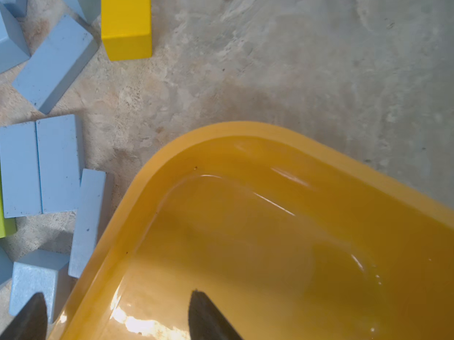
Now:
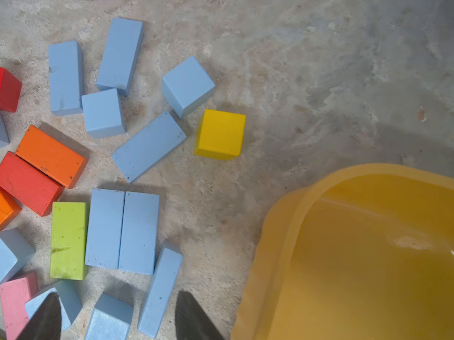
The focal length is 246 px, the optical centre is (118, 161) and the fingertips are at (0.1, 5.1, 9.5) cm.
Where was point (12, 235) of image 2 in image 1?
out of view
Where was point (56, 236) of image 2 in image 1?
out of view
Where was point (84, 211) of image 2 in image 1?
out of view
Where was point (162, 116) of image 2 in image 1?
[62, 21]
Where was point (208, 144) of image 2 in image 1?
[110, 31]
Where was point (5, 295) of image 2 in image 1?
out of view
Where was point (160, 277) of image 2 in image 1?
[82, 204]
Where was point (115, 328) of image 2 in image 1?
[41, 279]
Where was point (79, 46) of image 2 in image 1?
out of view
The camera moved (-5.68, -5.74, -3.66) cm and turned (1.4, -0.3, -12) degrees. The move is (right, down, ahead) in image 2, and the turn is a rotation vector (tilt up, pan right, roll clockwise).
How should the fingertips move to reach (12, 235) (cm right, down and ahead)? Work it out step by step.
Match in image 1: out of view, so can't triangulate
Estimated depth ≈ 22.2 cm
Right of the camera ≈ -9.5 cm
Down from the camera ≈ 6.3 cm
From the fingertips = (right, down, depth) - fingertips = (-9.5, 6.3, 22.2) - (0.1, 5.1, 9.5) = (-9.6, 1.2, 12.7) cm
Between the fingers? no
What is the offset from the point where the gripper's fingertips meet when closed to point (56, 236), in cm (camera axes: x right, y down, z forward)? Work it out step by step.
Match in image 1: out of view, so can't triangulate
Estimated depth ≈ 21.4 cm
Right of the camera ≈ -5.4 cm
Down from the camera ≈ 6.1 cm
From the fingertips = (right, down, depth) - fingertips = (-5.4, 6.1, 21.4) - (0.1, 5.1, 9.5) = (-5.5, 1.0, 11.9) cm
Between the fingers? no
